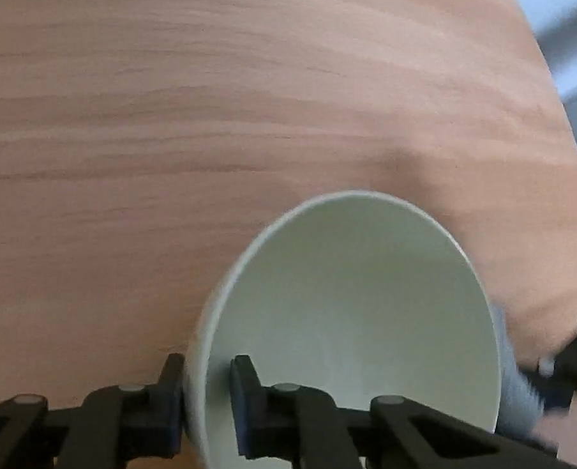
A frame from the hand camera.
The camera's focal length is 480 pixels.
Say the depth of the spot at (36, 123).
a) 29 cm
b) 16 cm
b
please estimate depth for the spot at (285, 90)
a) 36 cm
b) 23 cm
b
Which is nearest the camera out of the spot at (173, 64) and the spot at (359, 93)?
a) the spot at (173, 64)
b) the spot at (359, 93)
a
